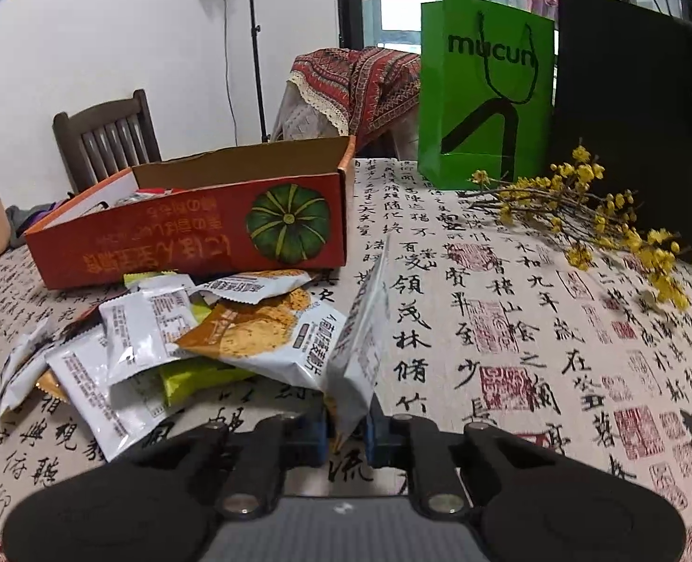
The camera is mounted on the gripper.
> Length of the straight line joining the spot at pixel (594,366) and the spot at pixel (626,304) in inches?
around 4.1 inches
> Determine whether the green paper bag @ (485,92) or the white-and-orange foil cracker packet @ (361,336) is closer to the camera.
the white-and-orange foil cracker packet
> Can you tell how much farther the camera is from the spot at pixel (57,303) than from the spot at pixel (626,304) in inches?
around 1.4 inches
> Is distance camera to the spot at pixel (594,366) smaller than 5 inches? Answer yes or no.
no
